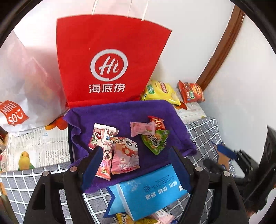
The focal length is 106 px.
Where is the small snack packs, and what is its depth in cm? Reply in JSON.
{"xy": [120, 148], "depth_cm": 21.8}
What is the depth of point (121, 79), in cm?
25.0
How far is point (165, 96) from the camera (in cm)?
39.1
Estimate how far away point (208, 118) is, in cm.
45.2
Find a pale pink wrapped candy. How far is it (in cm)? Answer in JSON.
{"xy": [142, 128], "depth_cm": 28.6}
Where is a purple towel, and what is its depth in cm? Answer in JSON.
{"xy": [120, 110], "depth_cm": 32.3}
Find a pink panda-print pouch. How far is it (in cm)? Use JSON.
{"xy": [126, 155], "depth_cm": 21.2}
